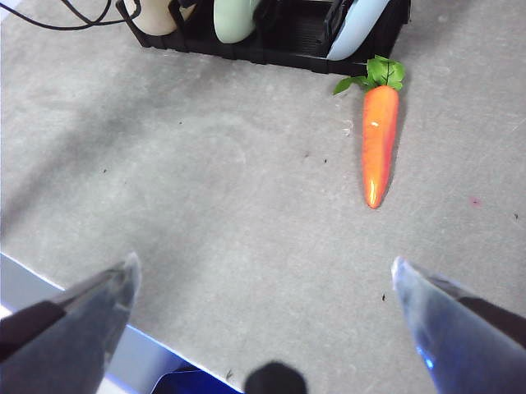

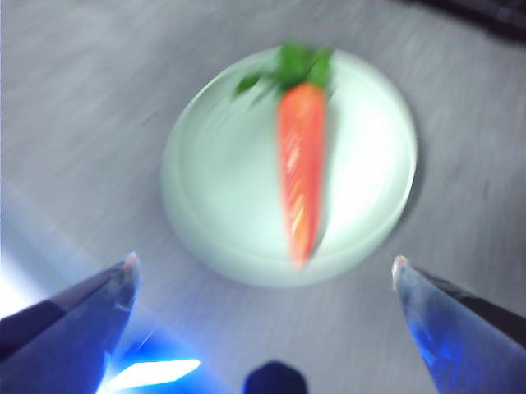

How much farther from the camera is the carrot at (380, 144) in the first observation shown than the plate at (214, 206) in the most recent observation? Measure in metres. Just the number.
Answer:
0.071
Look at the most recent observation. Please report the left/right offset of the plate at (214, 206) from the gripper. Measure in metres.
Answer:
left 0.046
